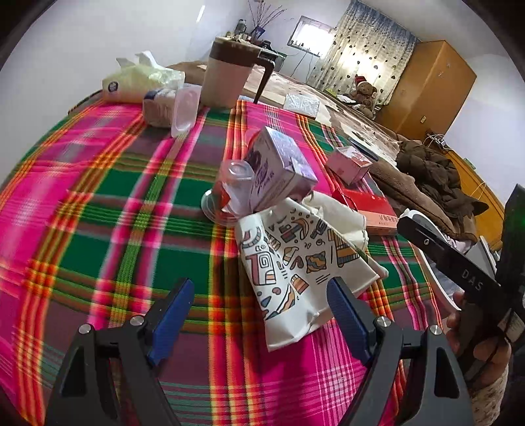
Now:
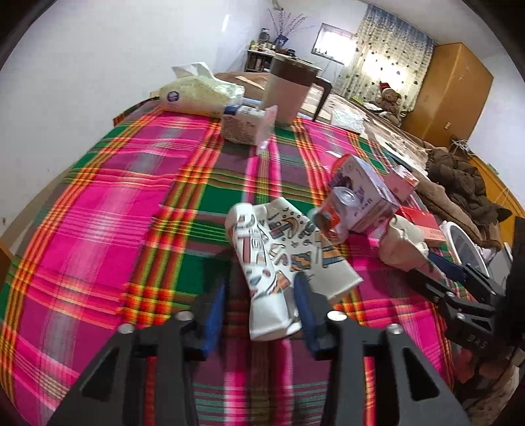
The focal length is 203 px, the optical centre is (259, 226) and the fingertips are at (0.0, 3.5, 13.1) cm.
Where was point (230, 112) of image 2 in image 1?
[150, 97]
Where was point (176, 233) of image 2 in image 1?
[71, 215]
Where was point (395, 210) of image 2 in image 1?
[314, 187]
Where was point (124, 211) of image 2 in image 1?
[42, 197]
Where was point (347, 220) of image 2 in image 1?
[251, 199]
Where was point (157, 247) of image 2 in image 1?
[55, 228]
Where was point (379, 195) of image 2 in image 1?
[282, 167]
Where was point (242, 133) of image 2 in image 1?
[161, 116]
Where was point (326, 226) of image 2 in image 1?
[220, 207]
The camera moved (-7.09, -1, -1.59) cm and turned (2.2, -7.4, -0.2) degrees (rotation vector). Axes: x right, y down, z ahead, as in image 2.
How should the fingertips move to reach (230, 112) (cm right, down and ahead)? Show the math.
In image 1: (150, 97)
Lens distortion: too large to triangulate
Depth by eye ≈ 21.7 cm
Right of the camera ≈ -3.6 cm
Down from the camera ≈ -13.9 cm
Offset = (right, down, depth) − fingertips = (-3.6, -13.9, 21.7) − (0.0, 3.5, 13.1) = (-3.6, -17.4, 8.6) cm
Between the fingers? no
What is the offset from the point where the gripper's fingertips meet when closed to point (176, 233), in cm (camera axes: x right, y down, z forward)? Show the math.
In image 1: (71, 215)
Lens distortion: too large to triangulate
Depth by eye ≈ 14.2 cm
Right of the camera ≈ -6.2 cm
Down from the camera ≈ 0.5 cm
Offset = (right, down, depth) − fingertips = (-6.2, 0.5, 14.2) − (0.0, 3.5, 13.1) = (-6.2, -3.0, 1.1) cm
Between the fingers? no
